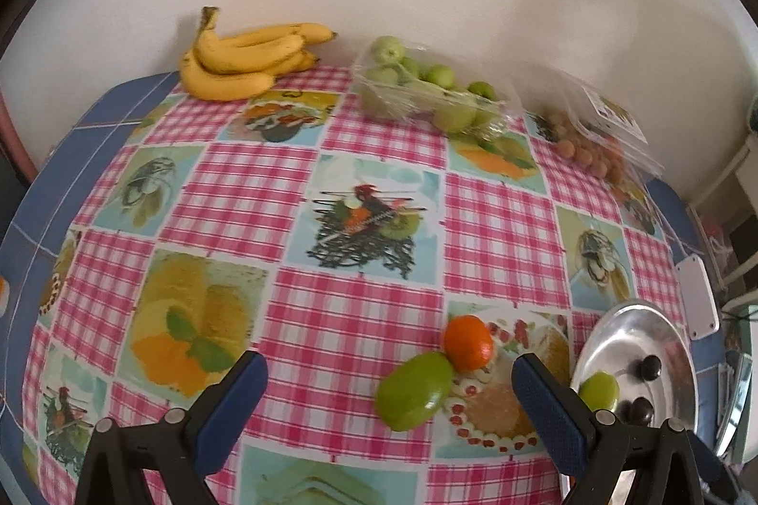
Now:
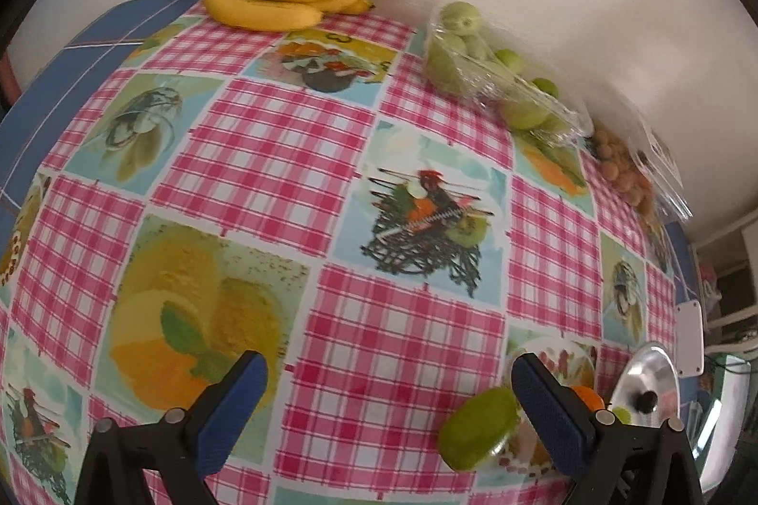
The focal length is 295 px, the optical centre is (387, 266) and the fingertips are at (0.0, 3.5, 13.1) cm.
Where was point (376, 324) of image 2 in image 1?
[320, 307]
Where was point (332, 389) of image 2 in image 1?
[286, 360]
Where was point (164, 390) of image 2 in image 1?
[167, 369]
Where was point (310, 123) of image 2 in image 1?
[268, 168]
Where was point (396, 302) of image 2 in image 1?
[336, 289]
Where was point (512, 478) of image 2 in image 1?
[477, 451]
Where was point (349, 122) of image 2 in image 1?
[297, 161]
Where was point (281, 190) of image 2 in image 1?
[248, 220]
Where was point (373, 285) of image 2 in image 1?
[317, 278]
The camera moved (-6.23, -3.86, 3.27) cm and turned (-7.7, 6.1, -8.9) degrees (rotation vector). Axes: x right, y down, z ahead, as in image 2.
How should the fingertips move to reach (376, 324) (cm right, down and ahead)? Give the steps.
Match in image 1: (320, 307)
Lens distortion: small
Corrected for the turn = (320, 307) rotated by (7.7, -6.1, 8.9) degrees = (284, 254)
Parallax in x = 284 - 376 = -92 px
Pixels from centre = 284 - 387 = -103 px
Depth = (focal length · move right - pixels from centre · move ahead) / parallax = (295 · (-6.23) - (-103) · 3.27) / (-92) = (-1837.85 - (-336.81)) / (-92) = -1501.04 / (-92) = 16.3 cm
Right of the camera = (x - centre x) · depth / focal length = (376 - 387) · 16.3 / 295 = -0.6 cm
Down from the camera = (y - centre y) · depth / focal length = (324 - 266) · 16.3 / 295 = 3.2 cm
From the fingertips = (right, down, depth) - fingertips = (-0.6, 3.2, 16.3) - (0.0, 3.5, 13.1) = (-0.6, -0.3, 3.2) cm
Is that point where the fingertips would close? no
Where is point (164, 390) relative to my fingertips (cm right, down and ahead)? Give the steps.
Match in image 1: (167, 369)
Lens distortion: too large to triangulate
Depth ≈ 11.3 cm
Right of the camera ≈ -11.8 cm
Down from the camera ≈ 6.6 cm
From the fingertips = (right, down, depth) - fingertips = (-11.8, 6.6, 11.3) - (0.0, 3.5, 13.1) = (-11.8, 3.1, -1.8) cm
Is that point where the fingertips would close? no
